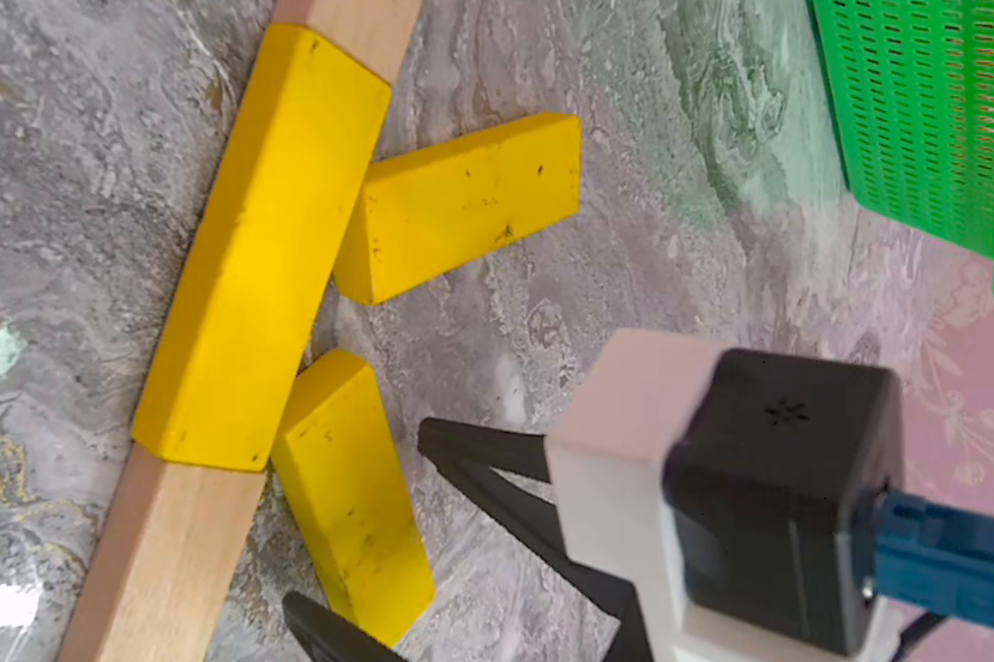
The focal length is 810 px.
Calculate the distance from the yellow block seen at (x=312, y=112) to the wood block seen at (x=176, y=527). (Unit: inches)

3.5 in

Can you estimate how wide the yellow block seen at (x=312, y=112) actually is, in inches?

1.2 in

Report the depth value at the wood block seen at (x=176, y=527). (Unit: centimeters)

17.7 cm

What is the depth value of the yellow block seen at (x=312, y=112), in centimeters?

17.5 cm

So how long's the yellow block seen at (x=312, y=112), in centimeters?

9.0 cm

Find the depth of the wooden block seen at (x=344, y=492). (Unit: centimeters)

21.5 cm

